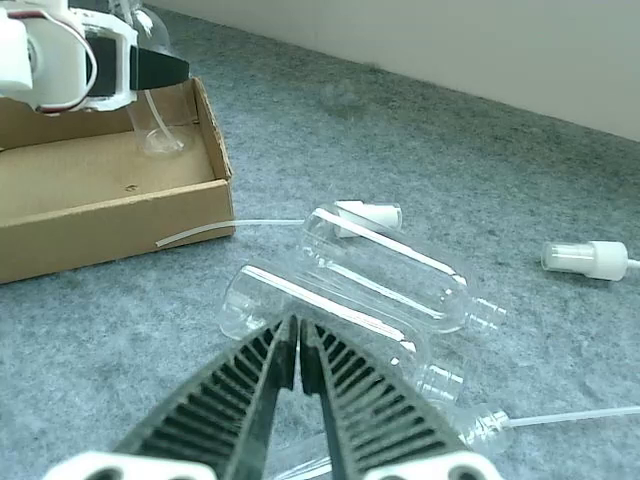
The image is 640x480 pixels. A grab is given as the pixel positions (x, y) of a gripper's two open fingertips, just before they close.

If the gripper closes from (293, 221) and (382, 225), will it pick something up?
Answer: No

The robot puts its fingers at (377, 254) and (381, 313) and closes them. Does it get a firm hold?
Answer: No

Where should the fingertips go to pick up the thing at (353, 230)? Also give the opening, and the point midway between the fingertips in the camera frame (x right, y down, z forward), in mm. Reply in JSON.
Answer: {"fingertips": [[312, 200], [366, 249]], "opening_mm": 56, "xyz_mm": [4, -11, 283]}

